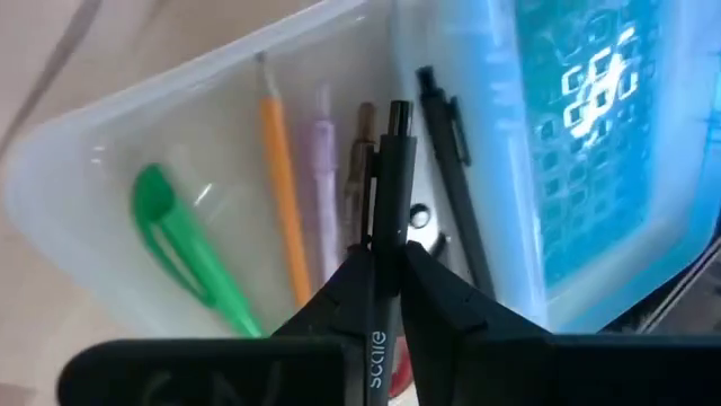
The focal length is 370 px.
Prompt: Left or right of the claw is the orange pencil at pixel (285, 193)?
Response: Left, I think.

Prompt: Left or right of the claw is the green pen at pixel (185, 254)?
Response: Left, I think.

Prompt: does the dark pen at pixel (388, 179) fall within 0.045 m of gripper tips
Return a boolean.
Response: True

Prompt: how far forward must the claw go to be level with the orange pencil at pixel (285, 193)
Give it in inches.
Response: 1.1 in in the pointing direction.

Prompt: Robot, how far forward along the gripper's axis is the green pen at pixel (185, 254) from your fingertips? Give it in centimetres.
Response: 1.1 cm in the pointing direction.

